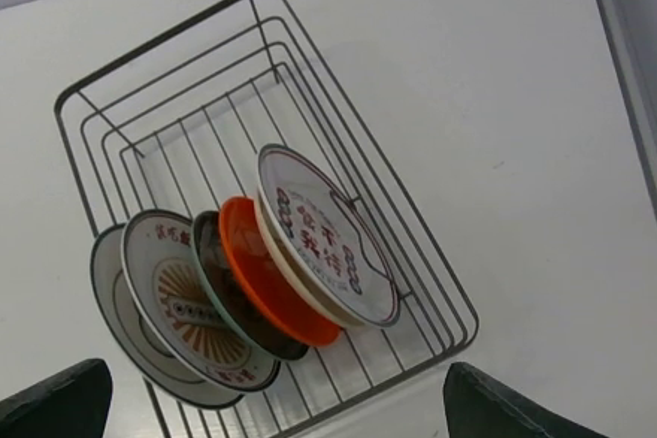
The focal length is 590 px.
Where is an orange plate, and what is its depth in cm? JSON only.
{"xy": [262, 266], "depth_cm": 45.4}
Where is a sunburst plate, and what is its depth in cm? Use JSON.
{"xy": [187, 311], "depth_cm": 46.7}
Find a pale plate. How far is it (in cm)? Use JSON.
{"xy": [112, 304], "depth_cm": 42.0}
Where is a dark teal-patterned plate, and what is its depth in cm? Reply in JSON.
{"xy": [232, 296], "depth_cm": 45.0}
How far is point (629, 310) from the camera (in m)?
0.492
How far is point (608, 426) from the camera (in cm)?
47.1
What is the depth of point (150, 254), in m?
0.467
